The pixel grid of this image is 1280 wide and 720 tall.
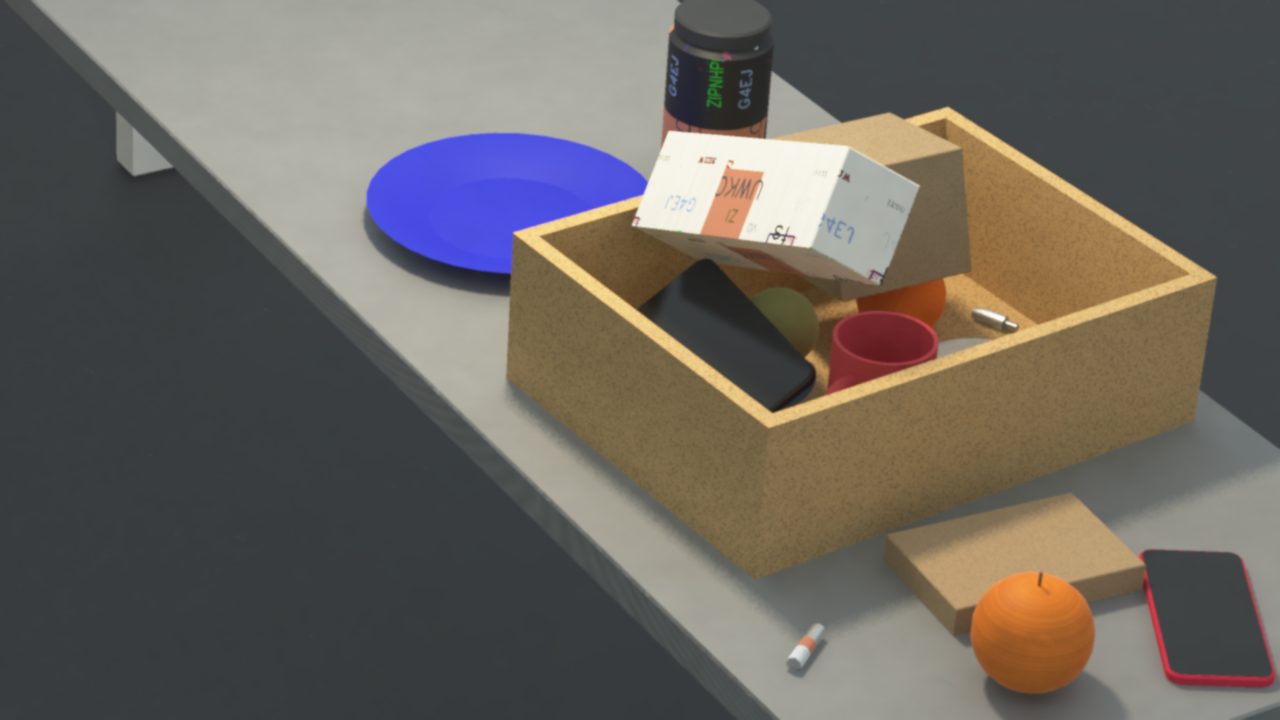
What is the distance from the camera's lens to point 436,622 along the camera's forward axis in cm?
357.6

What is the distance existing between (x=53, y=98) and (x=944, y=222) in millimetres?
1993

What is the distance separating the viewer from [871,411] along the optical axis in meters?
2.507

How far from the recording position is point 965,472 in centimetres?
259.5

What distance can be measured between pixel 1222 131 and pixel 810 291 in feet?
5.972

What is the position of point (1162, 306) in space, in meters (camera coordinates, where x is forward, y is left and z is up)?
(2.641, -0.367, 0.038)

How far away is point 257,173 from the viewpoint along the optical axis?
9.716 ft

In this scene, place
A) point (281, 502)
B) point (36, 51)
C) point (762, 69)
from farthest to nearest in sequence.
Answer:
point (36, 51) → point (281, 502) → point (762, 69)

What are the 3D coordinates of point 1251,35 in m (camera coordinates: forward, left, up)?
(4.795, -0.781, 0.414)

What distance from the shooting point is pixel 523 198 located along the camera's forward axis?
2.944 metres

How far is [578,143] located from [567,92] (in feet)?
0.421

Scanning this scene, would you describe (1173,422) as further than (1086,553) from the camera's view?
Yes

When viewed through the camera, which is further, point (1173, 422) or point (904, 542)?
point (1173, 422)

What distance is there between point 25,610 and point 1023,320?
45.79 inches

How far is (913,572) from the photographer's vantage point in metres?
2.506

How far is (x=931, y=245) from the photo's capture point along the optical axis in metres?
2.693

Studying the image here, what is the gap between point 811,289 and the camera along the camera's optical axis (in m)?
2.850
